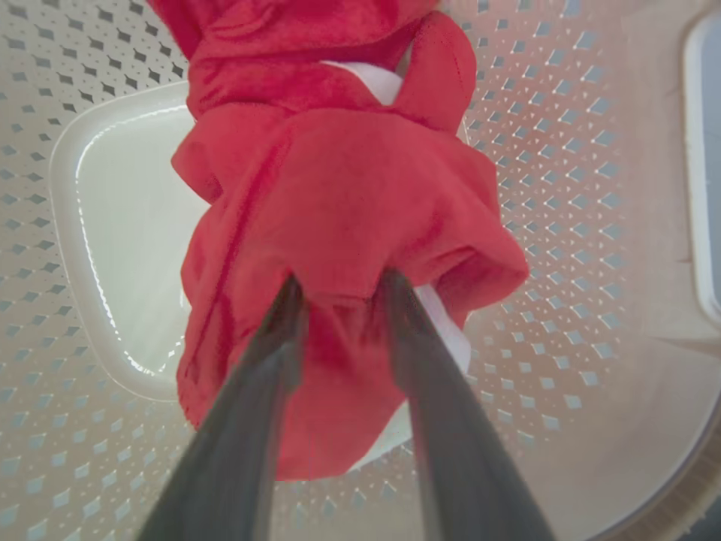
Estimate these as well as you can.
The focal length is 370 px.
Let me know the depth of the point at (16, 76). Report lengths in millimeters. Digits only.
149
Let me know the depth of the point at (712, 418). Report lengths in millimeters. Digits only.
123
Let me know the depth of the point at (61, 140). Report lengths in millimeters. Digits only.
194
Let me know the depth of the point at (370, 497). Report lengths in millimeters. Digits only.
164
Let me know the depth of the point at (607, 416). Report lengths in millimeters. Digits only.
152
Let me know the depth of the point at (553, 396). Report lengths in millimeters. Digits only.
175
